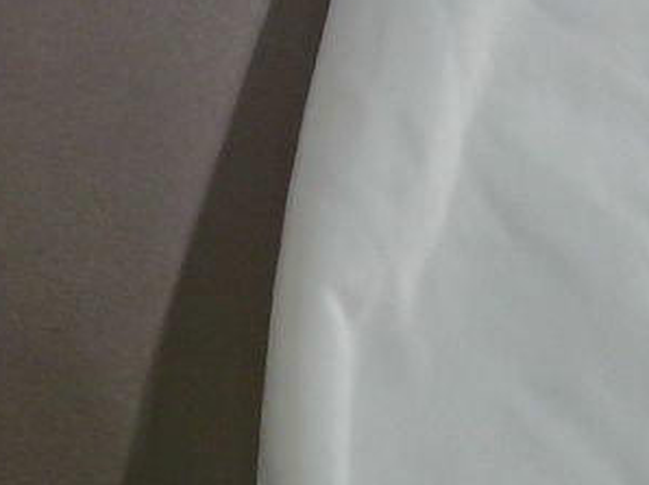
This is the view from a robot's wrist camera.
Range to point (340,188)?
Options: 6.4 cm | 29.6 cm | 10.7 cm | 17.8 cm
17.8 cm
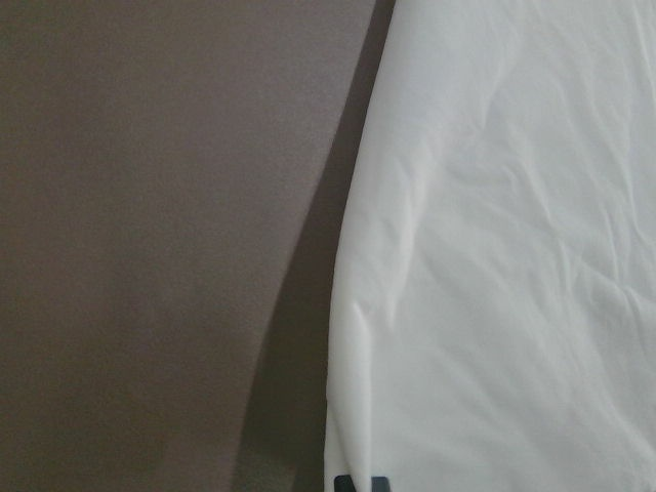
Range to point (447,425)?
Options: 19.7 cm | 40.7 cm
19.7 cm
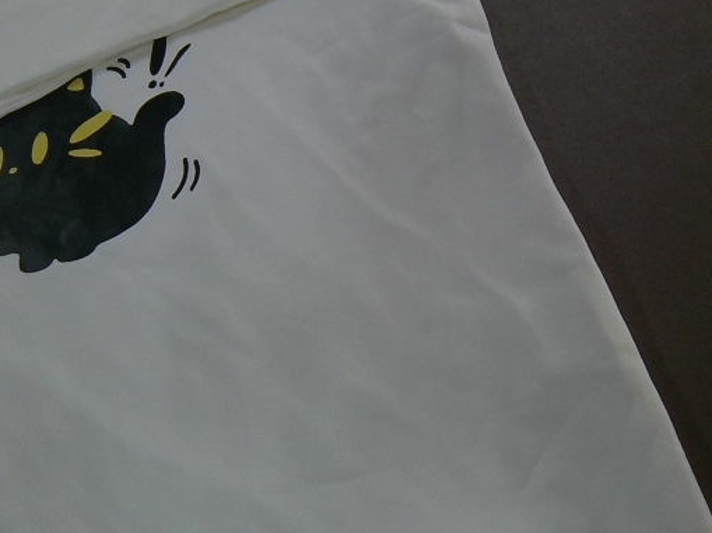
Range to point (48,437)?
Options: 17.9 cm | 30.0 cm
30.0 cm
